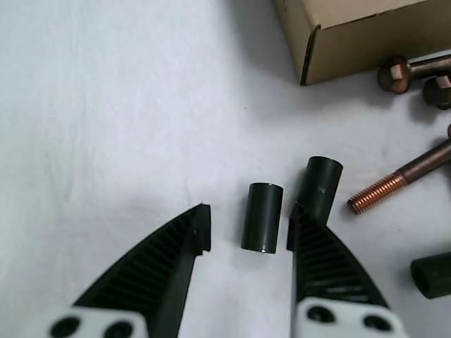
Operator: From the camera, how far is the short black sleeve near (262, 217) (centimeters)? Roughly is fine.
Robot: 16 cm
Operator: Estimate the physical length of the short black sleeve near (262, 217) from the picture. I need it in centimeters. Roughly is fine.
Robot: 3 cm
Operator: is the short black sleeve near (262, 217) over 3 cm wide
(yes/no)
Robot: No
